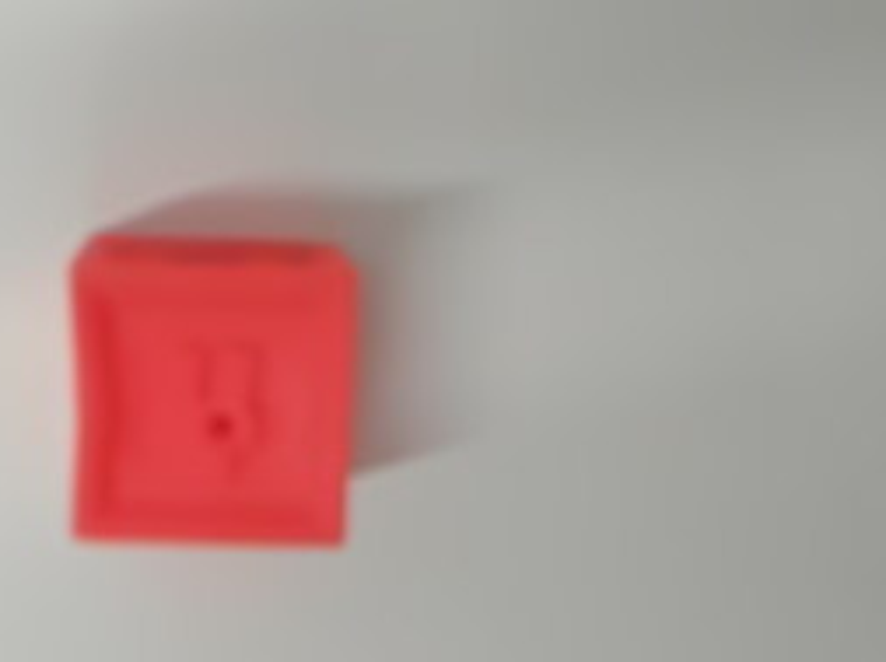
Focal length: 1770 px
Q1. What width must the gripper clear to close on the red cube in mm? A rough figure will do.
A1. 52 mm

